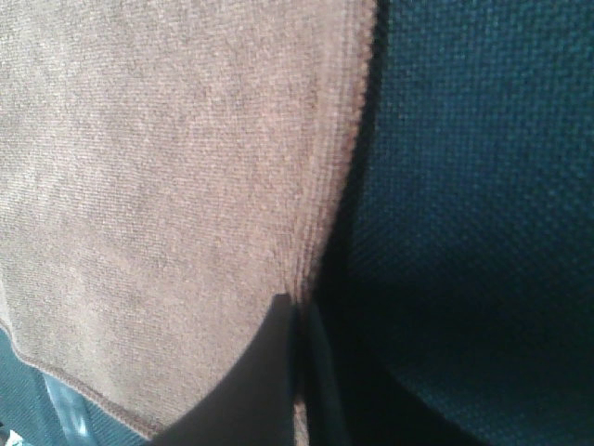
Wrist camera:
Of the two, the towel at x=167, y=167 and the point at x=47, y=90, which is closest to the camera?
a. the towel at x=167, y=167
b. the point at x=47, y=90
a. the towel at x=167, y=167
Which of the point at x=427, y=14 and the point at x=19, y=264 is the camera farther from?
a. the point at x=427, y=14
b. the point at x=19, y=264
b. the point at x=19, y=264
How far is the point at x=85, y=283 beyond the point at x=499, y=425 as seen from the camera?
a. 0.072m
b. 0.231m
c. 0.129m
a. 0.072m
Find the depth of the point at x=551, y=155.
a. 0.058m
b. 0.114m
c. 0.160m
d. 0.081m
d. 0.081m
Give the depth of the point at x=95, y=110 relative to the camera.
a. 0.142m
b. 0.083m
a. 0.142m
dist the towel at x=167, y=167 to the point at x=85, y=283?
a. 0.142m
b. 0.300m
c. 0.068m
d. 0.032m
c. 0.068m
